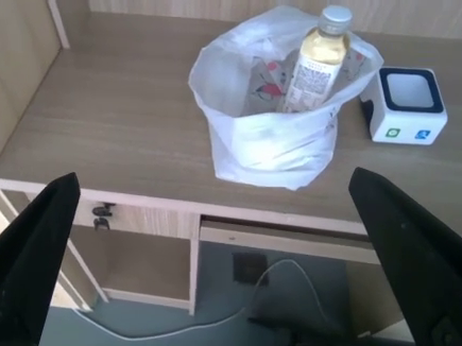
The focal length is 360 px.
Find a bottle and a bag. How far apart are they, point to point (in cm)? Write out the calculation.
Bottle: pixel (325, 41), depth ≈ 46.5 cm
Bag: pixel (271, 146), depth ≈ 45.2 cm
Gap in the image plane ≈ 16.1 cm
Depth gap = 46.5 − 45.2 = 1.3 cm
Straight-line distance = √(gap in the image plane² + depth gap²) = √(16.1² + 1.3²) = 16.2 cm
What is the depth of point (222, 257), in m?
1.208
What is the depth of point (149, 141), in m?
0.559
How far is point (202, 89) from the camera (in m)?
0.561
